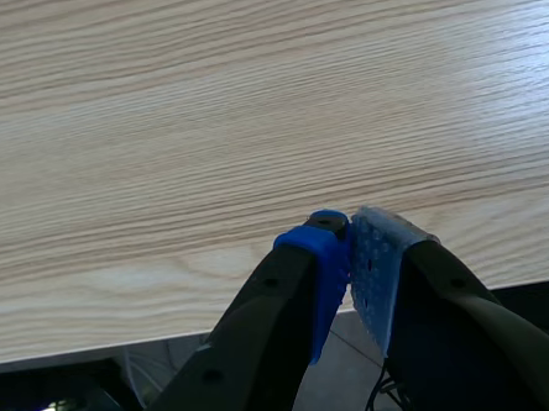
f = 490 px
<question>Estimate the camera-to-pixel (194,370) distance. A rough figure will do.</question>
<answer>7 cm.</answer>
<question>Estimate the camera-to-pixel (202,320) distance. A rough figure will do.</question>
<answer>21 cm.</answer>
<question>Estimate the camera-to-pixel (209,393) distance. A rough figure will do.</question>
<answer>6 cm.</answer>
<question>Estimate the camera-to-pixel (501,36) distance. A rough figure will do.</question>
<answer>21 cm.</answer>
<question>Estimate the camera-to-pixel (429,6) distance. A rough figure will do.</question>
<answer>22 cm.</answer>
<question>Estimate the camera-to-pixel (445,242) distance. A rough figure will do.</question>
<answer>19 cm.</answer>
